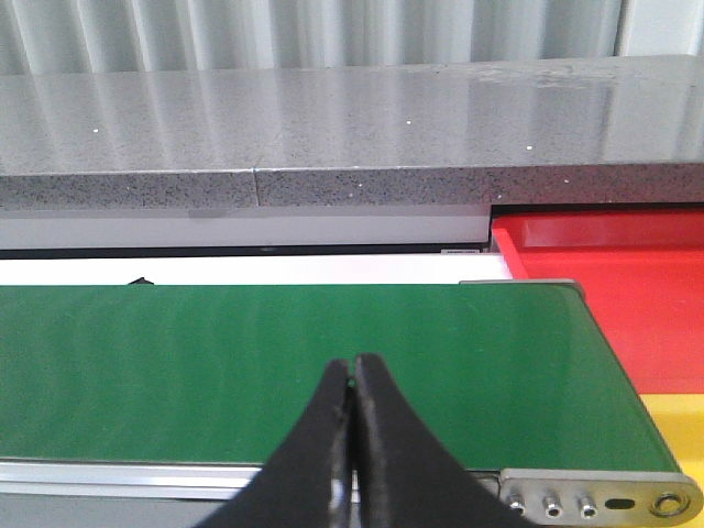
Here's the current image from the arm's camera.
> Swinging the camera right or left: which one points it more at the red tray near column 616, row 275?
Right.
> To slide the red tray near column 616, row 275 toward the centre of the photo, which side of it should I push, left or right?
Right.
